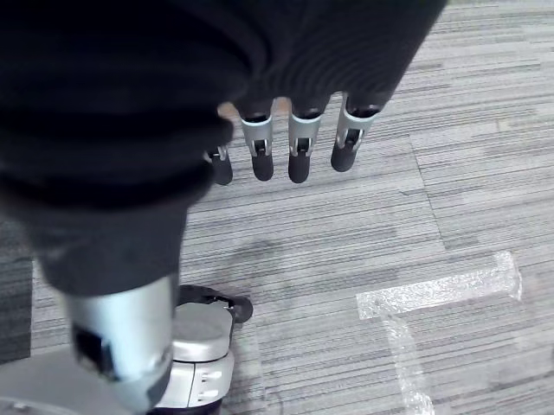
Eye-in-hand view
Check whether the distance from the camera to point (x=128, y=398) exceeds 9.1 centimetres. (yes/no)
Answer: Yes.
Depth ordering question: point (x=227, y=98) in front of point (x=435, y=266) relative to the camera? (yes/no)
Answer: Yes.
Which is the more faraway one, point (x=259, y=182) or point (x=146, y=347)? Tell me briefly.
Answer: Point (x=259, y=182) is the more distant one.
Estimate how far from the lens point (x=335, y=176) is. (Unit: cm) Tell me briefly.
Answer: Around 60 centimetres.
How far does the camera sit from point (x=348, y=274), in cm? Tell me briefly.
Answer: 55 centimetres from the camera.
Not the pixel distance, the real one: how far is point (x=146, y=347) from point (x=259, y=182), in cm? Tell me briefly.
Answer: Around 52 centimetres, point to point.
